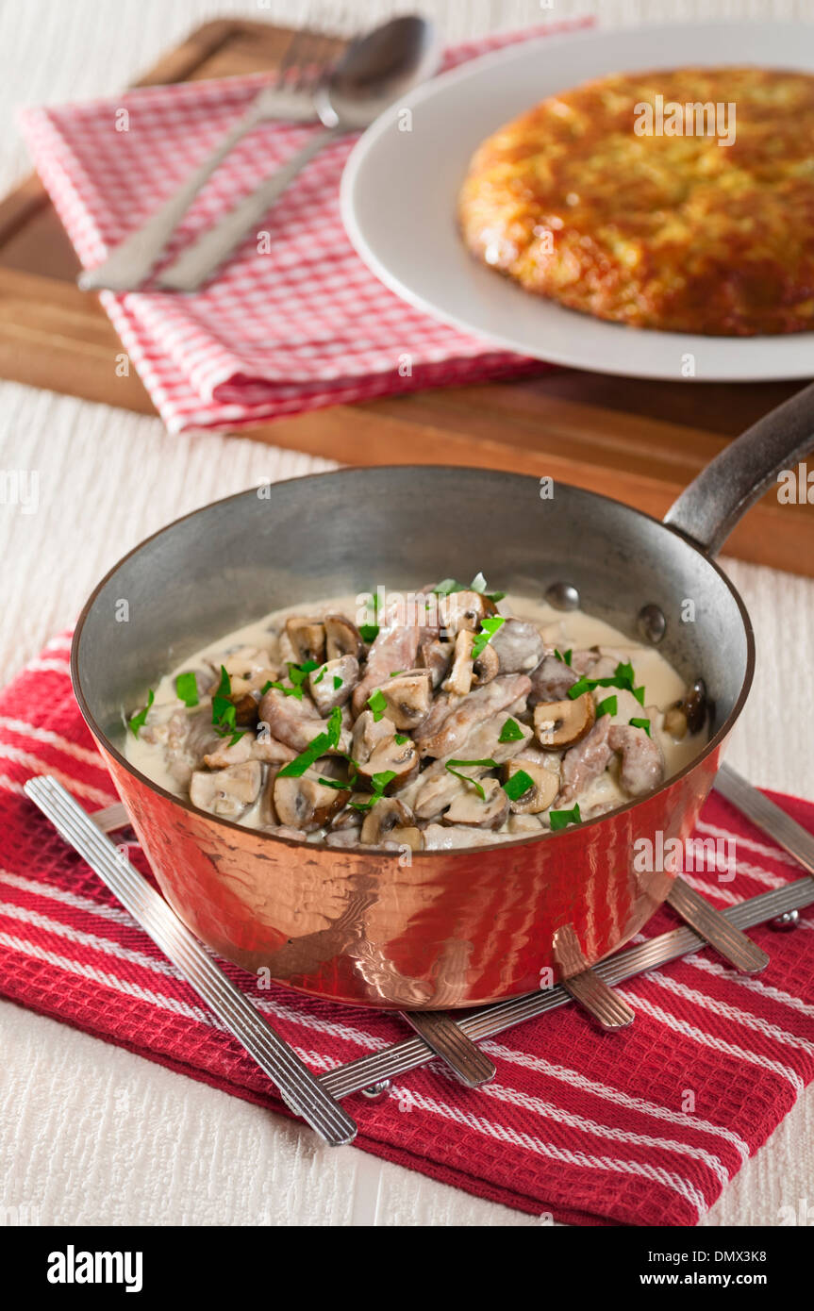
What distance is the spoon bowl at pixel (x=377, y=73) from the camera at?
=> 89.6 cm from the camera.
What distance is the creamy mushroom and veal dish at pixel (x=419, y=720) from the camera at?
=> 53.3 cm from the camera.
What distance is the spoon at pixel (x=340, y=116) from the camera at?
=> 88.0 cm from the camera.
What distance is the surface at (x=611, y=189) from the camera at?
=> 72.1 cm from the camera.
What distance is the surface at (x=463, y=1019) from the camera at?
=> 51.9 cm from the camera.
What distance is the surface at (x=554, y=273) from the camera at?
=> 71.0 cm from the camera.
